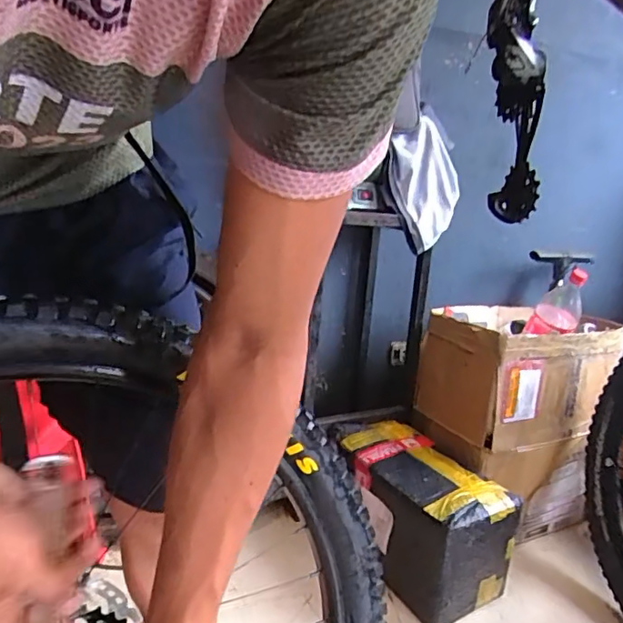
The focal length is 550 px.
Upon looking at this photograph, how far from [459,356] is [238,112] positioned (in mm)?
961

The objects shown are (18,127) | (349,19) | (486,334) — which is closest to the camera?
(349,19)

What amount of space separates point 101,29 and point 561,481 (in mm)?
1240

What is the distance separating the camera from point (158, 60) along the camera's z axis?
0.877 ft

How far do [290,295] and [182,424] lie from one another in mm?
129

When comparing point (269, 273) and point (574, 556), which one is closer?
point (269, 273)

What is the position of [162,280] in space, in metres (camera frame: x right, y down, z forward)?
(-0.146, -0.030, 0.558)

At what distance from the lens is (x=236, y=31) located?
0.253 meters

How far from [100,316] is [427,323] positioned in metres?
0.893

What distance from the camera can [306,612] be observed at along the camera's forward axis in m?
1.005

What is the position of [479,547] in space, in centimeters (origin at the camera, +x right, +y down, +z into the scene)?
(30.3, 42.4, 95.9)

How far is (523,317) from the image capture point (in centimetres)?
141.0

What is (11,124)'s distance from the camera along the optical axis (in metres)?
0.308

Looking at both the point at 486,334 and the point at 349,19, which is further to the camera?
the point at 486,334

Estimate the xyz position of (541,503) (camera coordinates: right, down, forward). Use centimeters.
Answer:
(52.1, 43.5, 120.4)

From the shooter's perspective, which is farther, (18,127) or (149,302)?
(149,302)

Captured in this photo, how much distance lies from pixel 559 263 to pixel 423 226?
1.670ft

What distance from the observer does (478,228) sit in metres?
1.526

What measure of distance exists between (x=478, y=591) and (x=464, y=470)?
0.222 meters

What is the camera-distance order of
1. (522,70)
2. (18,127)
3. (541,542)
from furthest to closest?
1. (541,542)
2. (522,70)
3. (18,127)

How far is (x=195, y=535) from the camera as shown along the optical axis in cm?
37.2

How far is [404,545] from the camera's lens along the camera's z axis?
0.987m

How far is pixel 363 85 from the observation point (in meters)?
0.264
